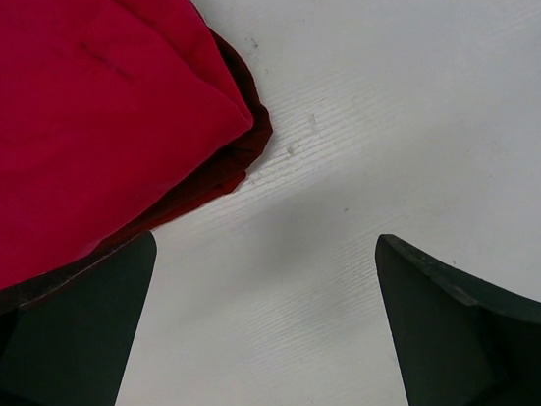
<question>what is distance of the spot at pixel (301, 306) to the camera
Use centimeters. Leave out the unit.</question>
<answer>30.3</answer>
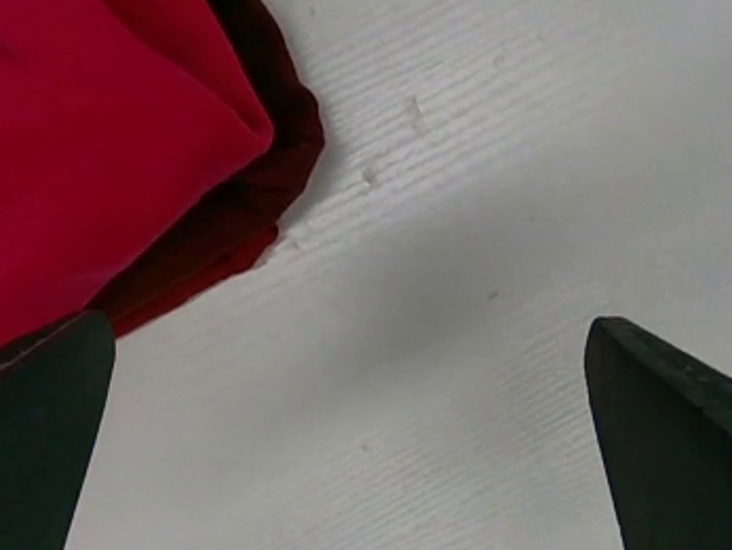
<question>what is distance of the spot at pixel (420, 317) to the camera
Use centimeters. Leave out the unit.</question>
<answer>30.5</answer>
